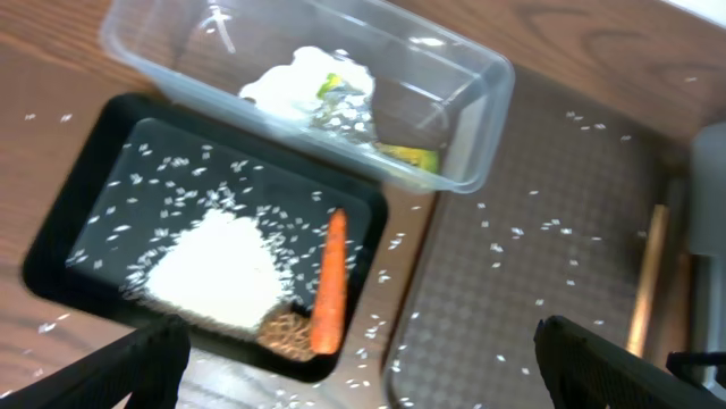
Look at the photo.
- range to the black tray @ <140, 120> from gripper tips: 35.6 cm.
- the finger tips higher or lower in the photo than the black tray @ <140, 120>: Lower.
